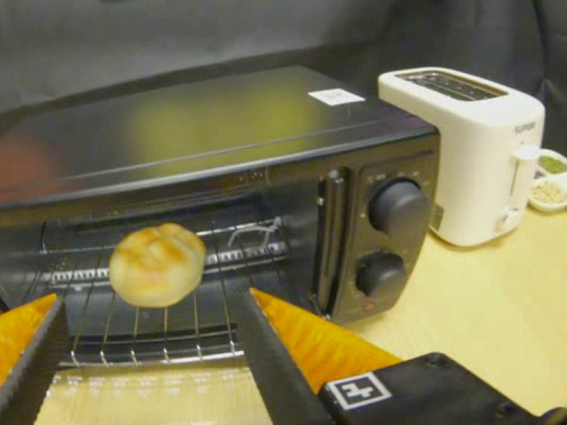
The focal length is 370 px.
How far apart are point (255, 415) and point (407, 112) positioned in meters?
0.25

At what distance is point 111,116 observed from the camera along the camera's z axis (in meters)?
0.27

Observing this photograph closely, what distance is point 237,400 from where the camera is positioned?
24.1 centimetres

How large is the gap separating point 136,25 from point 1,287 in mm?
468

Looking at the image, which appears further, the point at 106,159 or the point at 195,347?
the point at 195,347

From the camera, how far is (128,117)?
0.26m

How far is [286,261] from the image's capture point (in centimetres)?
32.3

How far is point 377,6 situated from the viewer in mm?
544

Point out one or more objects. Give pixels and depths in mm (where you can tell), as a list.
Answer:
- white pop-up toaster (466, 158): 306 mm
- table (505, 310)
- wire rack (157, 321)
- glass door (146, 422)
- round golden bread roll (156, 265): 223 mm
- toaster oven (180, 197): 169 mm

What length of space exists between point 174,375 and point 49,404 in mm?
107

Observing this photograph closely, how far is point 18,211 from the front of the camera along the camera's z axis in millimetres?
151

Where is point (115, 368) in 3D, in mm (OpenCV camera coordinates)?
(-124, 154, 257)

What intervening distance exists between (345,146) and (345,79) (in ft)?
1.52

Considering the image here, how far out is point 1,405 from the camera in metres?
0.06

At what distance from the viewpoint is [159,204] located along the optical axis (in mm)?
172

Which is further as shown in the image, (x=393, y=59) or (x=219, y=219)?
(x=393, y=59)

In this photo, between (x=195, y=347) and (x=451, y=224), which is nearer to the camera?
(x=195, y=347)

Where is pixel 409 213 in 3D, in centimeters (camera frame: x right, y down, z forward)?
(7.1, 0.3, 19.8)
